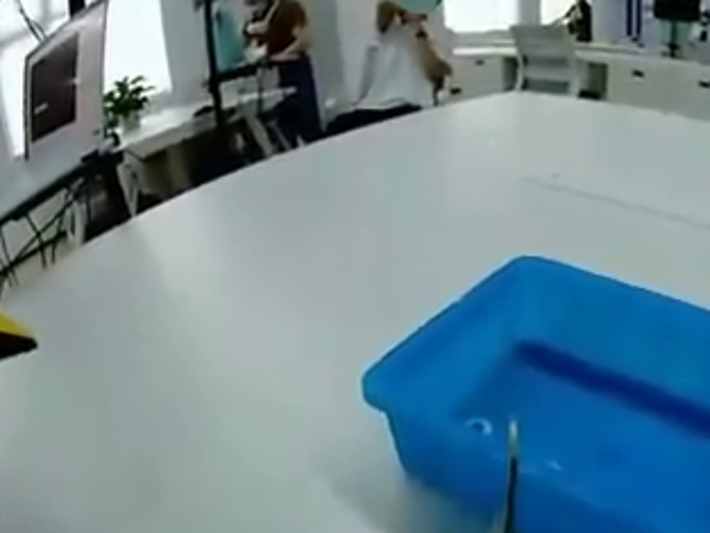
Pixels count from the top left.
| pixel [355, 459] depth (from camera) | 0.209 metres |
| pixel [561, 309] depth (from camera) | 0.222 metres |
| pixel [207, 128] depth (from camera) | 1.958 metres |
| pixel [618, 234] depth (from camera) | 0.353 metres |
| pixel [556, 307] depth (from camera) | 0.224 metres |
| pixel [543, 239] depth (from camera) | 0.365 metres |
